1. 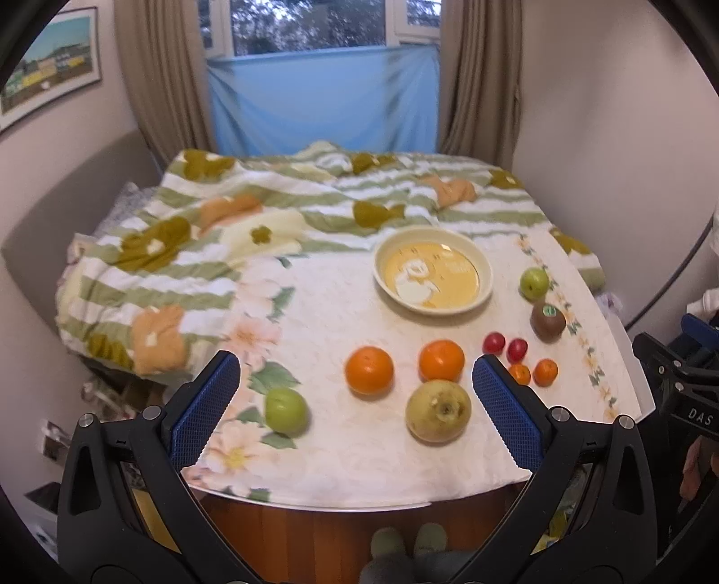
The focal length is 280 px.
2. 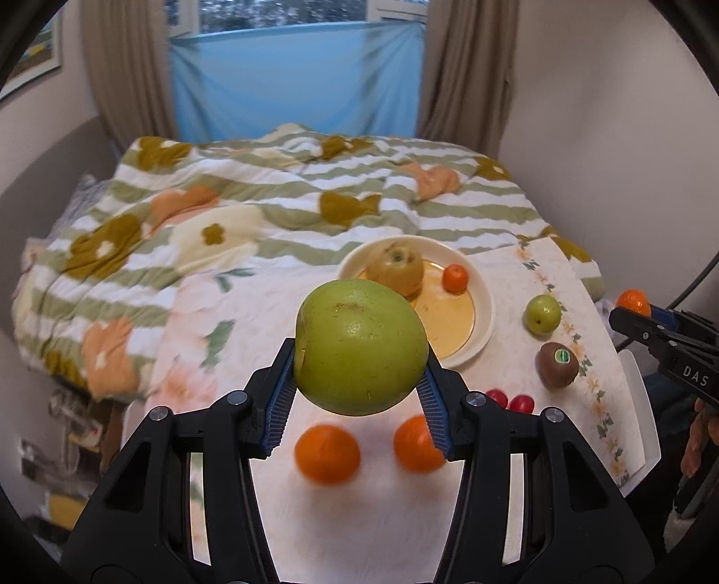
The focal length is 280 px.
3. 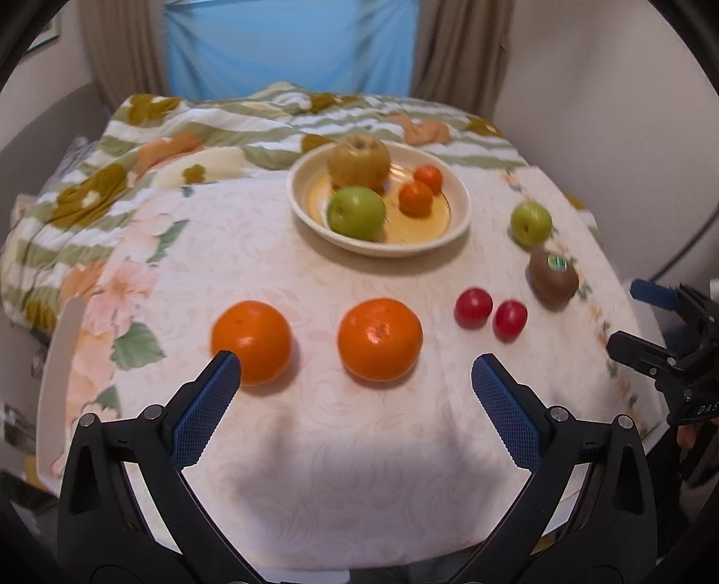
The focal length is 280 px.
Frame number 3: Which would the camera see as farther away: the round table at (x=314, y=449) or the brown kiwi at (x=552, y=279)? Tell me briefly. Farther: the brown kiwi
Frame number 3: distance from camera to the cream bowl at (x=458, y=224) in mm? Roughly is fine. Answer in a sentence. The camera is 267 mm from the cream bowl at (x=458, y=224).
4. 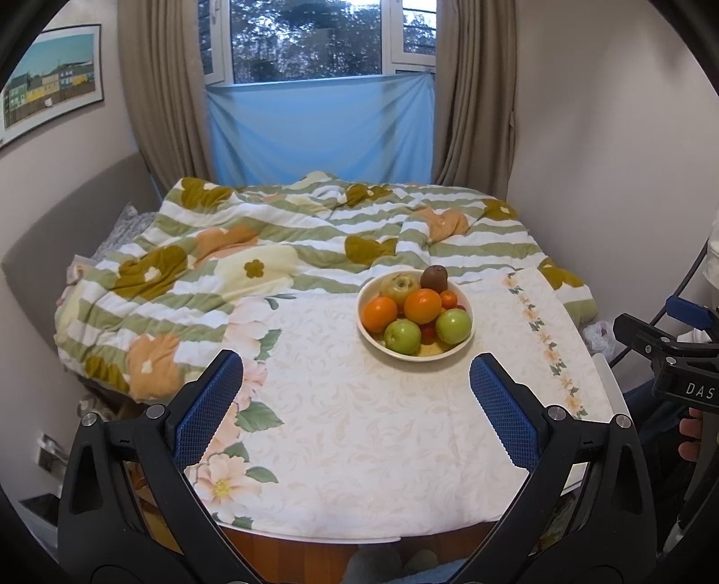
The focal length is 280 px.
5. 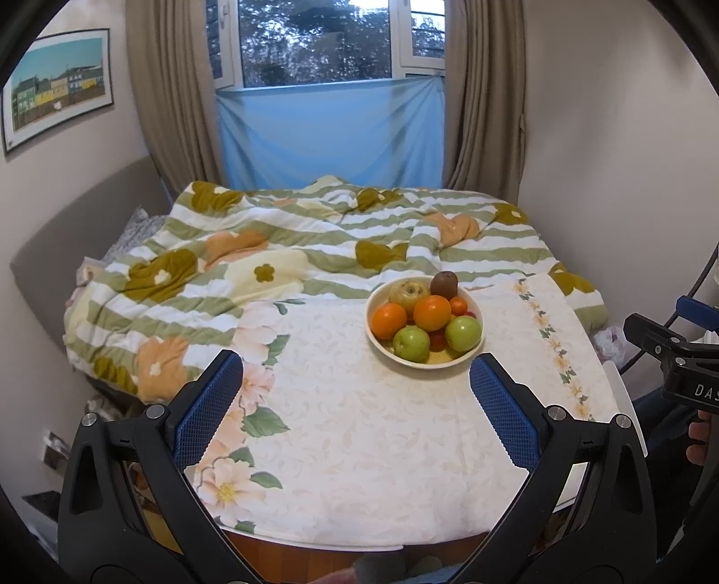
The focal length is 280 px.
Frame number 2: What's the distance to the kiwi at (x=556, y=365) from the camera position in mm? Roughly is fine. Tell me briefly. Approximately 251 mm.
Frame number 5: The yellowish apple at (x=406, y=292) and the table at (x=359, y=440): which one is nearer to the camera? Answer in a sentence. It looks like the table is nearer.
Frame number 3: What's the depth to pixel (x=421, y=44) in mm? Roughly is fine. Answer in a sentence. The camera is 978 mm from pixel (x=421, y=44).
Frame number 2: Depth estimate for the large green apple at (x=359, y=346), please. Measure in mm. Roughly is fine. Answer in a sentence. The depth is 84 mm.
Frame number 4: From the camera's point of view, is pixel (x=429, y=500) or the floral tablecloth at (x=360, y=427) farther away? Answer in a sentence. The floral tablecloth at (x=360, y=427) is the more distant one.
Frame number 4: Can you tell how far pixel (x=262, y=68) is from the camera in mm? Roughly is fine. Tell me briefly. Roughly 1164 mm from the viewpoint.
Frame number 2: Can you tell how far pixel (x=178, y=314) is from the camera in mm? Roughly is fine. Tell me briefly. Looks like 319 mm.
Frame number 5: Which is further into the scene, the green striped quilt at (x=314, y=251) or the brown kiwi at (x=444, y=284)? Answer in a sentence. The green striped quilt is further away.
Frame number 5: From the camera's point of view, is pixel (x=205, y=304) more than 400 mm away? Yes.
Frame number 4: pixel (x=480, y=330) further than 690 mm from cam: No.
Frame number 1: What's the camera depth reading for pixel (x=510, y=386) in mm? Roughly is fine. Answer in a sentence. It's about 82 mm away.
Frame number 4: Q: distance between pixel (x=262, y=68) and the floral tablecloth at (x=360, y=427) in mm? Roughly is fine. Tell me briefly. Roughly 1681 mm.
